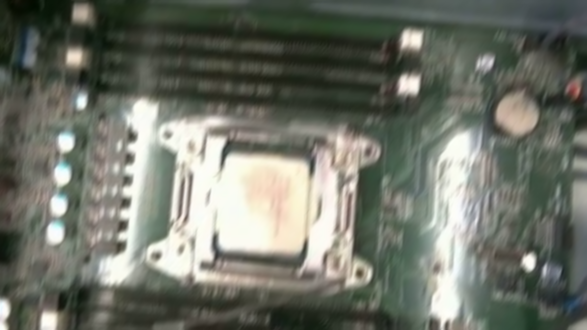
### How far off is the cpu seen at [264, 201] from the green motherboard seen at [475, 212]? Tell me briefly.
Approximately 10.0 centimetres.

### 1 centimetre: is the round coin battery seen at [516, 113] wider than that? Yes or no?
Yes

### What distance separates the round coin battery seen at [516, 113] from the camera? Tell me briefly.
Around 23.6 centimetres.

